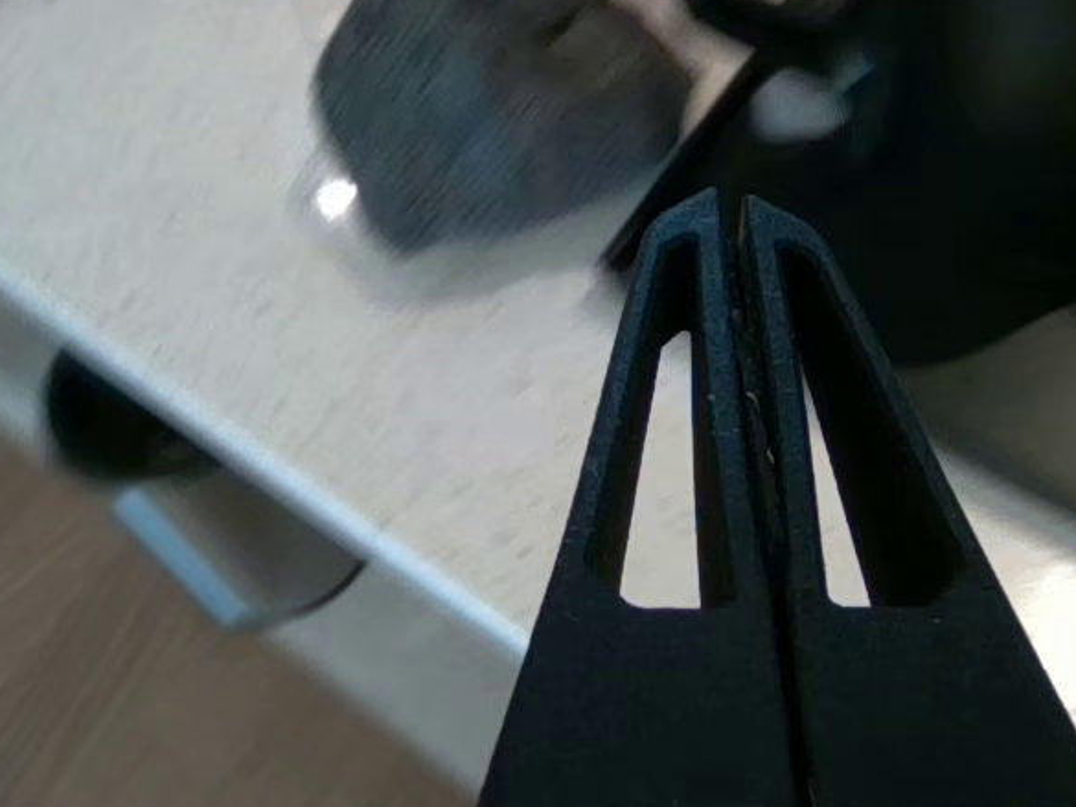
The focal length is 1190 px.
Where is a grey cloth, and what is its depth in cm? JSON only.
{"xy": [501, 89], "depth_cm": 37.8}
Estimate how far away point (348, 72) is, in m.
0.379
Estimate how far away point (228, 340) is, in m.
0.397
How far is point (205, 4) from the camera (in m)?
0.490
